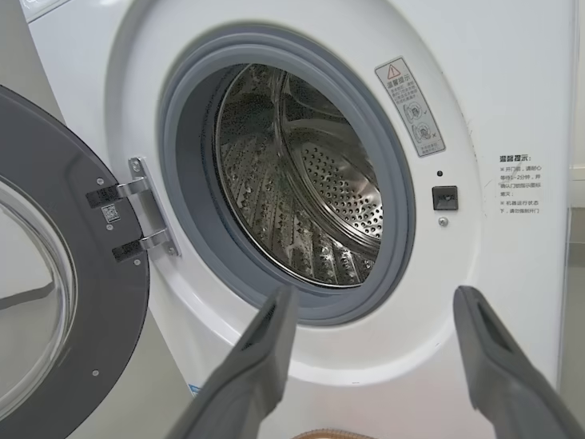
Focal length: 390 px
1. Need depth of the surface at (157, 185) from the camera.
573 mm
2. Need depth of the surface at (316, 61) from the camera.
365 mm
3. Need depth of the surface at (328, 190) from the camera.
848 mm
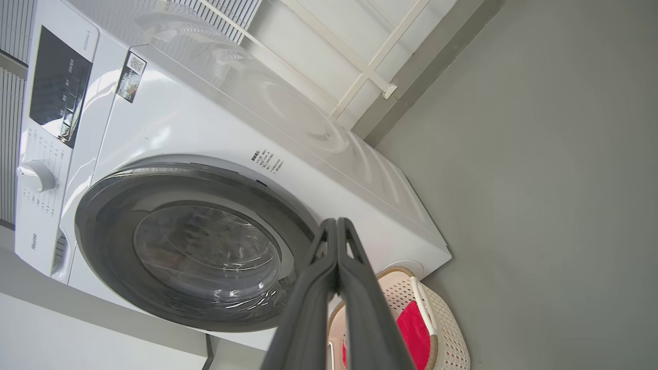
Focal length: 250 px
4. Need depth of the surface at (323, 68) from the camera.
1282 mm
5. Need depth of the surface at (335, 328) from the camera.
629 mm
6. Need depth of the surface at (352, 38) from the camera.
1214 mm
